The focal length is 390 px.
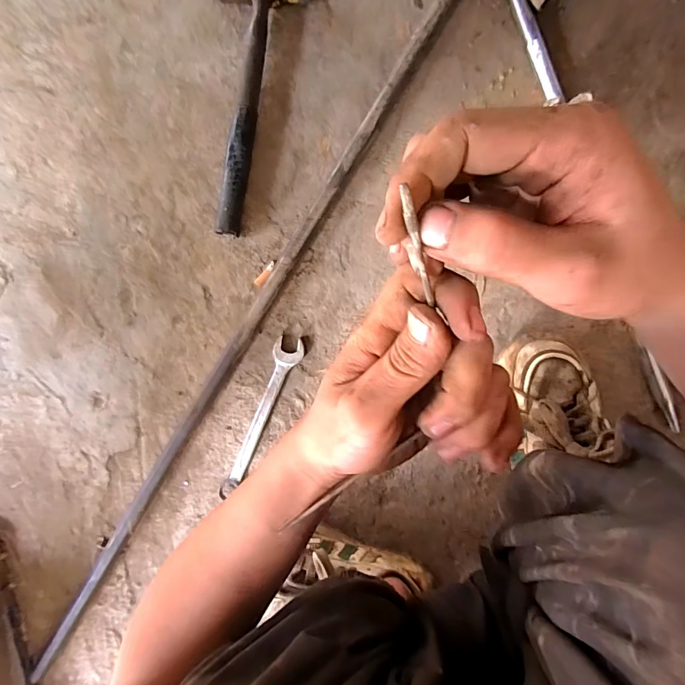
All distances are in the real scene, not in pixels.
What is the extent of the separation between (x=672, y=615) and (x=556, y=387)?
36.4 cm

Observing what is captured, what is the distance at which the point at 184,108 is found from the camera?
47.8 centimetres

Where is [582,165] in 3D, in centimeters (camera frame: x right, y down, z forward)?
(7.9, -6.0, 13.5)

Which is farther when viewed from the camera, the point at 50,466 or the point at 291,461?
the point at 50,466

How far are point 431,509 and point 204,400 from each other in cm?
33.6

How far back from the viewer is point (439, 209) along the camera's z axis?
0.469ft

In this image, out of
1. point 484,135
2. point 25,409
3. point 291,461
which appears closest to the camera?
point 484,135

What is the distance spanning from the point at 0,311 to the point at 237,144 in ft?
1.378

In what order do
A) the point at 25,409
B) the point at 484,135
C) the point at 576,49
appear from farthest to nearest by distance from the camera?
1. the point at 25,409
2. the point at 576,49
3. the point at 484,135

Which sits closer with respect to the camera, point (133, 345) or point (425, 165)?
point (425, 165)

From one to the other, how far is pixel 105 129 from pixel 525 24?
52.5 cm

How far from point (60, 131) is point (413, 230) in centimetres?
59.3

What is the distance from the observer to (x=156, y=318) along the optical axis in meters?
0.514

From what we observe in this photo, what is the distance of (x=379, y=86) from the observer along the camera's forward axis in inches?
18.41

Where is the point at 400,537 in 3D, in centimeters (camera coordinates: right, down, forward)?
(7.6, 26.7, 55.2)

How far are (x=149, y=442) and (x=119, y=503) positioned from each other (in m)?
0.109

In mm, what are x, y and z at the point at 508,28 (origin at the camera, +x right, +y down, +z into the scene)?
(189, -364, 454)

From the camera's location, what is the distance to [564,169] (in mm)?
137

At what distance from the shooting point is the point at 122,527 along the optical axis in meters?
0.527

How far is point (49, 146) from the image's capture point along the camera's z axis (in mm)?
490

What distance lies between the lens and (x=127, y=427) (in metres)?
0.542

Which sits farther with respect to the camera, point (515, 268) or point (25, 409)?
point (25, 409)

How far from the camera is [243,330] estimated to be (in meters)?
0.488
